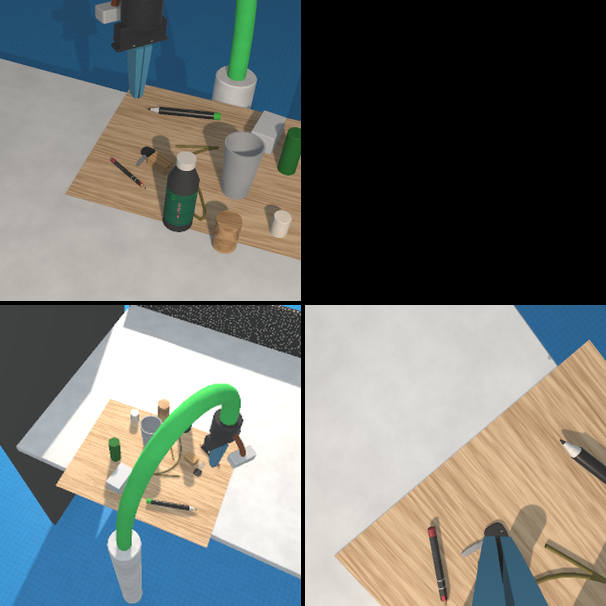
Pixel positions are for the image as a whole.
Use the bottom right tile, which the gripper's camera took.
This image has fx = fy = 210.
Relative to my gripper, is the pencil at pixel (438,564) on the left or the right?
left
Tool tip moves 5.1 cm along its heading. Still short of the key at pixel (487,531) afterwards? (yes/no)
yes
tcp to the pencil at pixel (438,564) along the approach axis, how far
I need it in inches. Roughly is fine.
4 in
